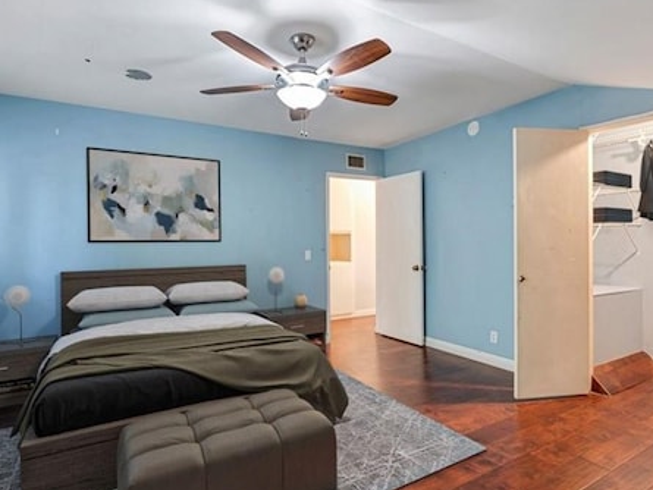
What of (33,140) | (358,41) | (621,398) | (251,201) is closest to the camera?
(358,41)

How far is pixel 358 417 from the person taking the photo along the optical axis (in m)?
2.78

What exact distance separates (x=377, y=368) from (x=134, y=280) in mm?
2566

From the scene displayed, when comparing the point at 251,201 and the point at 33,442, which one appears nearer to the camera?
the point at 33,442

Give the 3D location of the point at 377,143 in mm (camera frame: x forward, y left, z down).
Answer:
(5265, -691, -1345)

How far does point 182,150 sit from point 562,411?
423 cm

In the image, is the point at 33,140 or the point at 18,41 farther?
the point at 33,140

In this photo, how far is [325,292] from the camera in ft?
16.7

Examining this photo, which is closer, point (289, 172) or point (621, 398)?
point (621, 398)

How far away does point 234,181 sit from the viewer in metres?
4.56

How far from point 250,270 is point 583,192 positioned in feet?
11.3

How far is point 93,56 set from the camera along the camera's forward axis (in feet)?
9.24

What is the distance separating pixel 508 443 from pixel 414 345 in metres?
2.42

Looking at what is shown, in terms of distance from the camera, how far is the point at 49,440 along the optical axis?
1.87 meters

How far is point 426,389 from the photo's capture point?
10.9 ft

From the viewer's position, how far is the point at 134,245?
4033 mm

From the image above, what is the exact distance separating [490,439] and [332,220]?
4.71m

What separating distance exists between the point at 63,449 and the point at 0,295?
2.28 m

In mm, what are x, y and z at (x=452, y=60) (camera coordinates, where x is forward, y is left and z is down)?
(2777, -887, -1283)

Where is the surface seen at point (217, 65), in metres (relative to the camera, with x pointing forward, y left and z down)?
(2.92, 0.77, -1.29)

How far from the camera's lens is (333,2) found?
209 centimetres

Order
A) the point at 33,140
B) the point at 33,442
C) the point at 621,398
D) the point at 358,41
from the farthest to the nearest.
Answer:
1. the point at 33,140
2. the point at 621,398
3. the point at 358,41
4. the point at 33,442

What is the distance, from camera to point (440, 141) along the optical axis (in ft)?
15.3
